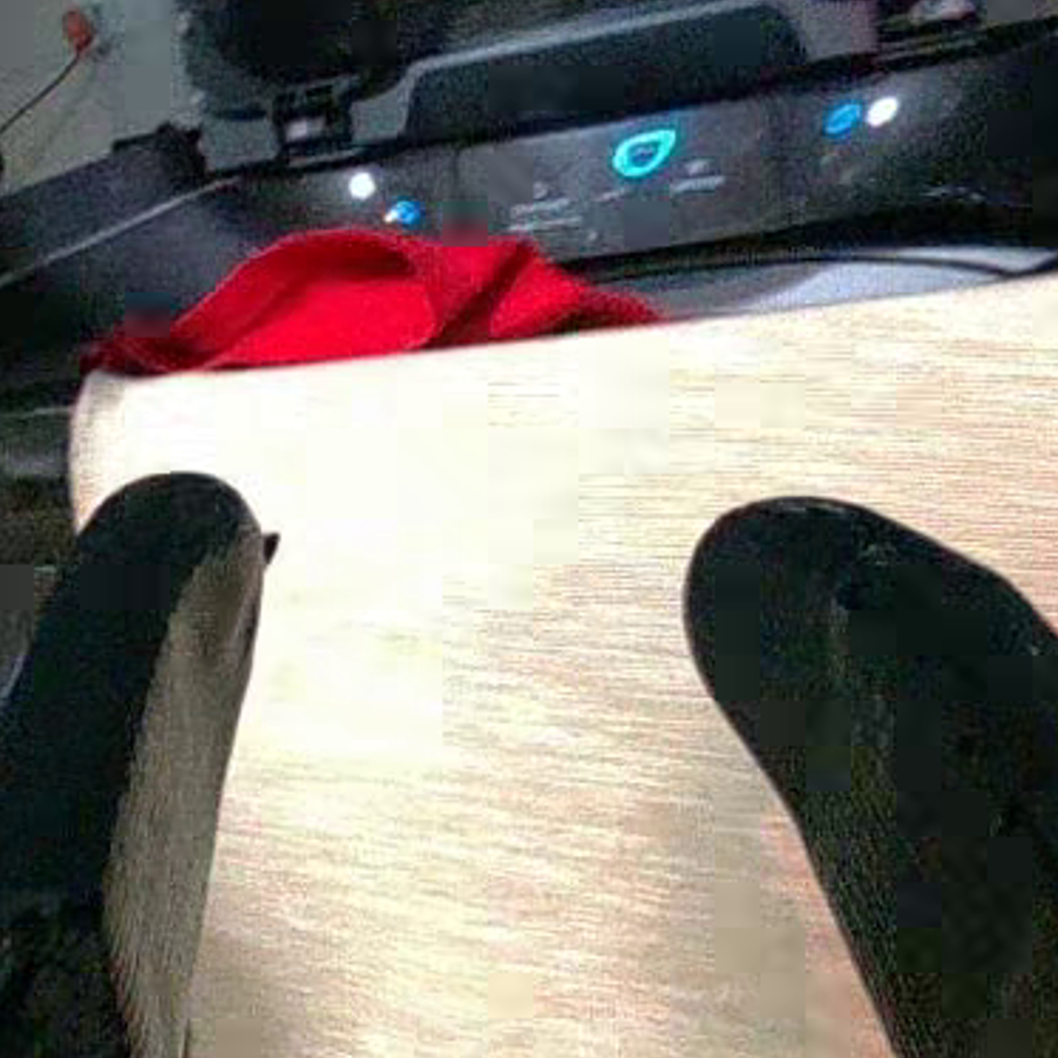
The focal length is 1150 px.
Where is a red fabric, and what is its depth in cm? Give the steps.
Location: (344, 290)
Opposite edges: (359, 229), (372, 353)
Size in pixels = sqrt((372 - 359)^2 + (353 - 229)^2) = 125 px
True size: about 3.5 cm
Distance = focal length * true size / size in pixels = 1150 * 3.5 / 125 = 32.2 cm
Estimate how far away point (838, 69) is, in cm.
55.1
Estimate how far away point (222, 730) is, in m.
0.097
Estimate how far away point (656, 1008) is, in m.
0.308
